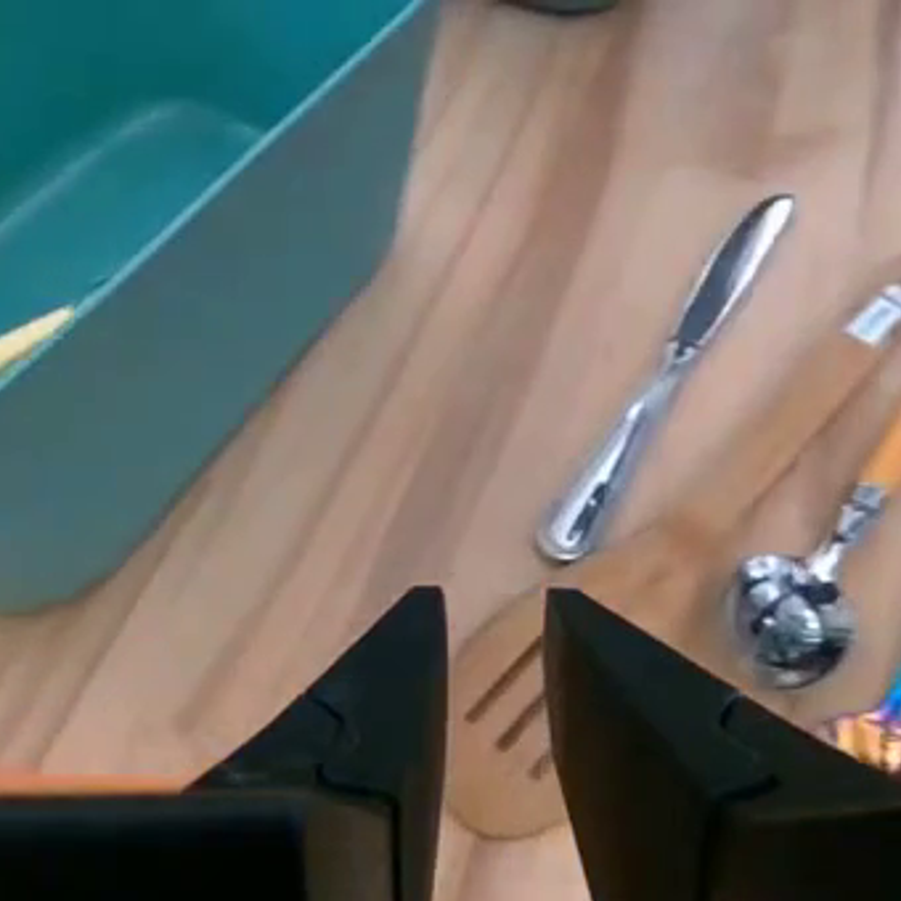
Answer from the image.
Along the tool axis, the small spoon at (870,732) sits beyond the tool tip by 12.1 centimetres.
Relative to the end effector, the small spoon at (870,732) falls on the right.
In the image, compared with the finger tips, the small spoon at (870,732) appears lower.
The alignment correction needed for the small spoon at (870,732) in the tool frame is 12.6 centimetres right and 10.3 centimetres down.
